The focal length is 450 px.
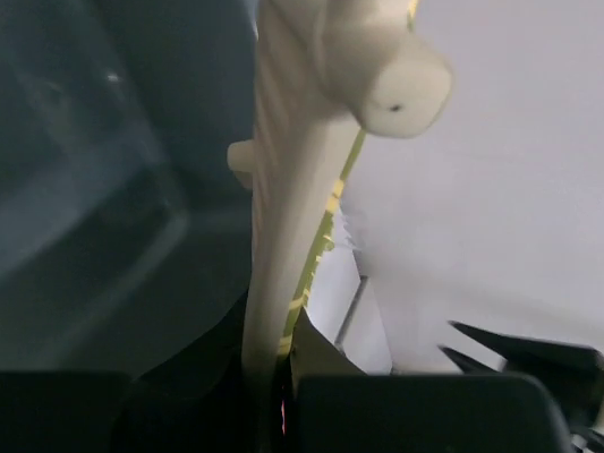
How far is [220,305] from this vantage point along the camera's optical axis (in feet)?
1.092

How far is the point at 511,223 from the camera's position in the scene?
73.7cm

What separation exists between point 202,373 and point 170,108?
0.341 meters

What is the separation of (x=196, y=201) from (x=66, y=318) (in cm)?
15.9

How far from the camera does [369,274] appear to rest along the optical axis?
0.915 metres

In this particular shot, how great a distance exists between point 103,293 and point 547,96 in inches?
23.75

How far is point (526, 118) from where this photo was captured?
0.639 meters

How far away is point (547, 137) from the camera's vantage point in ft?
2.108

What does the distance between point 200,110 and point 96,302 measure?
0.583ft

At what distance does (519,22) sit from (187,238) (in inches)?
19.53

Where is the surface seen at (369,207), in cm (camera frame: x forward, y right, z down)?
(82.1, 12.4, -3.4)

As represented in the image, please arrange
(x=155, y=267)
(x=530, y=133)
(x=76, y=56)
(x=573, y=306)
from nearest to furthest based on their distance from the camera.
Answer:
(x=76, y=56)
(x=155, y=267)
(x=530, y=133)
(x=573, y=306)

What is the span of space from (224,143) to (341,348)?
1.750ft

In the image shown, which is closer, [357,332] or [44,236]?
[44,236]

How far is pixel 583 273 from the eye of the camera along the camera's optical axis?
739mm

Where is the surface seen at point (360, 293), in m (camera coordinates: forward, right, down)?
(0.896, 0.118, 0.136)

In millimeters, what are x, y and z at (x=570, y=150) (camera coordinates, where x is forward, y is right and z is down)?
(640, 380, -108)

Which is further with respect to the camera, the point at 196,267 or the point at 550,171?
the point at 550,171

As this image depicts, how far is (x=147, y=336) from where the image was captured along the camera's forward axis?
1.047 ft

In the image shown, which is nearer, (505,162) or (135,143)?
(135,143)

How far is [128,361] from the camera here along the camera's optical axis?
0.994 ft

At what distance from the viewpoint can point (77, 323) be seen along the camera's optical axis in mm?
331

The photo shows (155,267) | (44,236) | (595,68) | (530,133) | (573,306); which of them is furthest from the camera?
(573,306)
